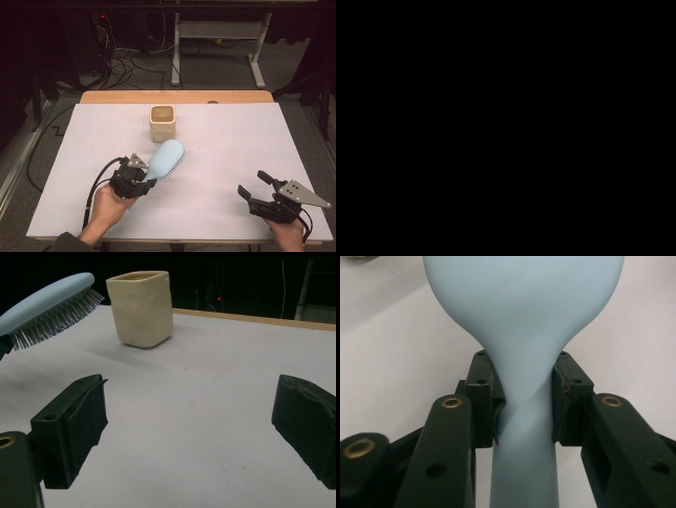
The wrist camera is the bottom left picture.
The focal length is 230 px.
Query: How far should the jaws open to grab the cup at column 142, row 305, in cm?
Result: 9.7 centimeters
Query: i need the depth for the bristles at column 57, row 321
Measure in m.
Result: 0.245 meters
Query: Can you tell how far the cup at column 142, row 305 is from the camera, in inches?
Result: 13.1 inches
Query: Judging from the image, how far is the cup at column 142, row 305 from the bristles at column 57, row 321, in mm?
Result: 129 millimeters
